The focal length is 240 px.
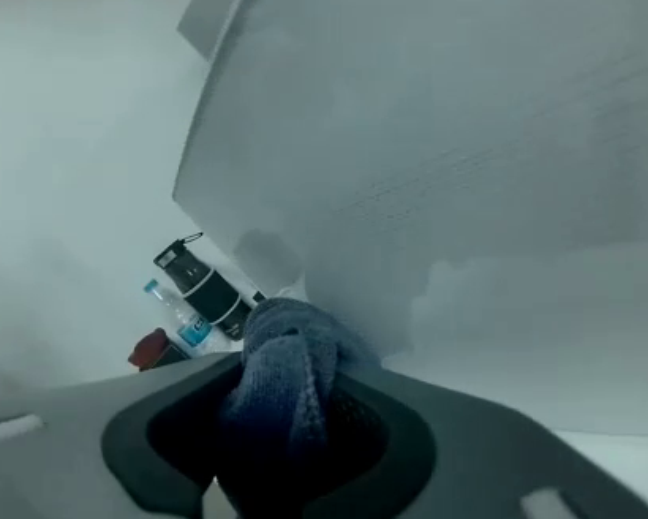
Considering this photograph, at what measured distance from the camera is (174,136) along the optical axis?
51.2cm

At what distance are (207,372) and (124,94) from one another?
77.4 centimetres

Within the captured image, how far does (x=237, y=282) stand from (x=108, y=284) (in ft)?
0.995

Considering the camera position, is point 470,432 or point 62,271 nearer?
point 470,432

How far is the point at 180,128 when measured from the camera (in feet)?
1.725

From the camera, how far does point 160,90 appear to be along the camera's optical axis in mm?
491

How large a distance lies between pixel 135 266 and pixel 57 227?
200 mm

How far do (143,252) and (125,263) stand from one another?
4.6cm

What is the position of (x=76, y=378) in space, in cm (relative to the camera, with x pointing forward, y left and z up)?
(30.4, 48.4, -26.1)

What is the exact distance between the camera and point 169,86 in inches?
20.13

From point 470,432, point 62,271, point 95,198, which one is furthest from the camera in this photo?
point 95,198

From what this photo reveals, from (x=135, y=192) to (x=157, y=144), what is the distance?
14.9 cm

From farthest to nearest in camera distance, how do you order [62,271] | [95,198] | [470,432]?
[95,198]
[62,271]
[470,432]

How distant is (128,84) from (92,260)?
0.510 m

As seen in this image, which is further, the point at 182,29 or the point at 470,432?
the point at 182,29

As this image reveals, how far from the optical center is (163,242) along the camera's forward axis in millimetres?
471

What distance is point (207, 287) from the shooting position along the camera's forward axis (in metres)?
0.454

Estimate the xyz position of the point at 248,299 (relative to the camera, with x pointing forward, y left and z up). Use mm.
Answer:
(568, 183, -102)

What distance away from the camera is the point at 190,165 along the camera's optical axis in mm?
127

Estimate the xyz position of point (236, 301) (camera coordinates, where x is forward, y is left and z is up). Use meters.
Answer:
(0.492, 0.188, -0.094)

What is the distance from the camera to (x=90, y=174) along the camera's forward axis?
36.7 centimetres

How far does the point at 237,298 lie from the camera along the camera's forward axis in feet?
1.635
